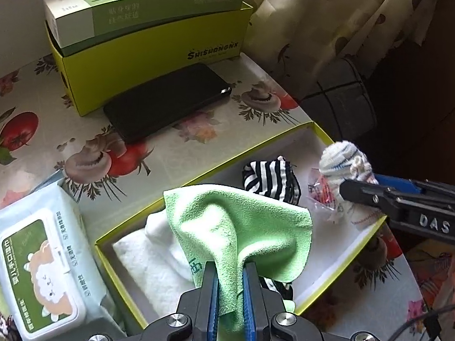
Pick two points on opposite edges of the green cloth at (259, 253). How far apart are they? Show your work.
Real size ~ 6.5 cm
Endpoints: (193, 277), (311, 235)
Apparent size = sqrt((311 - 193)**2 + (277 - 235)**2) = 125 px
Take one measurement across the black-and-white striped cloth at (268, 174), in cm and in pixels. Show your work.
Real size ~ 5.9 cm
Endpoints: (244, 167), (298, 183)
Apparent size = sqrt((298 - 244)**2 + (183 - 167)**2) = 56 px
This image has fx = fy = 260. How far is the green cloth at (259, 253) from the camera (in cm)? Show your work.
Distance = focal length * real size / apparent size = 260 * 6.5 / 125 = 13.5 cm
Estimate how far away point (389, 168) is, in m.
0.860
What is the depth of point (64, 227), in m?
0.172
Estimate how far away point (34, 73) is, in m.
0.295
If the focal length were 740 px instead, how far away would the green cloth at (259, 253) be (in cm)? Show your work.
Distance = focal length * real size / apparent size = 740 * 6.5 / 125 = 38.5 cm
